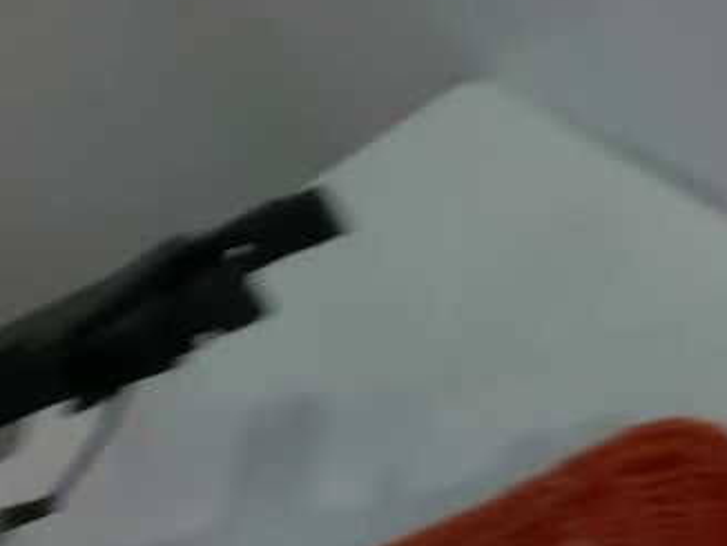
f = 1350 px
- What distance is the spot at pixel (14, 273) from the camera at?
a: 41 inches
b: 24 inches
- a
- How much further from the lens than the spot at pixel (719, 542) is the spot at pixel (212, 502)?
a: 8 inches
b: 15 inches
c: 26 inches
d: 5 inches
- a
- Find out if the spot at pixel (355, 502) is farther than 50 inches from the camera
a: Yes
b: No
- b
- i need the depth for the spot at pixel (32, 473)
a: 3 inches
b: 29 inches
c: 14 inches
d: 7 inches
- b
- From the camera, how far is the spot at pixel (511, 54)?
a: 15 inches
b: 29 inches
c: 57 inches
- b
- distance from camera to the spot at pixel (621, 163)?
a: 46 inches
b: 28 inches
- b
- How far is the spot at pixel (14, 273) away from the spot at pixel (719, 542)?
a: 3 inches
b: 28 inches
c: 13 inches
d: 6 inches
- b
- Between the spot at pixel (355, 502) and the spot at pixel (511, 54), how far is it?
a: 11 inches
b: 18 inches
- a
